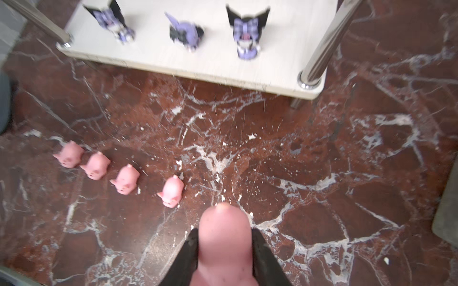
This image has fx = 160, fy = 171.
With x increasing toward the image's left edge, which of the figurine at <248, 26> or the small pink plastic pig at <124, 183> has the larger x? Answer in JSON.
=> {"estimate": "the small pink plastic pig"}
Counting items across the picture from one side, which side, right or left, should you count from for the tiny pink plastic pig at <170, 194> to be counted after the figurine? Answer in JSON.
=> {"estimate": "right"}
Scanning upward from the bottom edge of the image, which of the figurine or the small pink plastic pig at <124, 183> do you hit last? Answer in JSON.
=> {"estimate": "the figurine"}
